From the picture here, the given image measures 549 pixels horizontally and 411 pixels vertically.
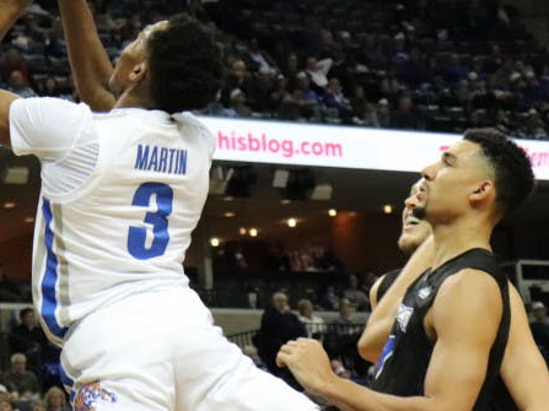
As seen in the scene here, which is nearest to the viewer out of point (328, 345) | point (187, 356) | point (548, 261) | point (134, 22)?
point (187, 356)

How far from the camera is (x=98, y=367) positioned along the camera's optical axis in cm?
524

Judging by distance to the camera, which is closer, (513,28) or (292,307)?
(292,307)

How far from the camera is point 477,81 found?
30.0m

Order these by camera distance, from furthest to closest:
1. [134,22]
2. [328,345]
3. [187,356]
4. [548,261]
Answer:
[548,261] → [134,22] → [328,345] → [187,356]

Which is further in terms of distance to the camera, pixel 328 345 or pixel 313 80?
pixel 313 80

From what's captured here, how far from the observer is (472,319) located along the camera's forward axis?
17.5 feet

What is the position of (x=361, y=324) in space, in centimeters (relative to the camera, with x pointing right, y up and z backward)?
(116, -159, -2462)

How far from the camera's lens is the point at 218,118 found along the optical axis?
24475 millimetres

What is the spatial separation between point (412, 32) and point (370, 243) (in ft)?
14.6

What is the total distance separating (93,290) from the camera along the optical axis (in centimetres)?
538

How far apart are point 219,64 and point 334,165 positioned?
20.4m

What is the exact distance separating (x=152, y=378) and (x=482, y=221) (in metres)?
1.21

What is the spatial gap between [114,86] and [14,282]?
1939cm

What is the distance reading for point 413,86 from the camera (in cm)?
2981

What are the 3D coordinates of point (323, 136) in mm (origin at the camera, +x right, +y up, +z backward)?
(691, 969, -25897)

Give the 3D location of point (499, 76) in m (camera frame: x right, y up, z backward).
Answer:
(3.69, 2.13, -30.41)

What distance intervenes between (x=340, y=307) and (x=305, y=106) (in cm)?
304

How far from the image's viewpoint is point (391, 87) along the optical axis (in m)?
29.1

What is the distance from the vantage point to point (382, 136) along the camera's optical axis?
2654cm

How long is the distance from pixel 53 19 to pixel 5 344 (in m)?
5.39

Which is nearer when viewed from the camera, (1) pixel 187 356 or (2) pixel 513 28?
(1) pixel 187 356

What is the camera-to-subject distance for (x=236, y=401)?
525 cm
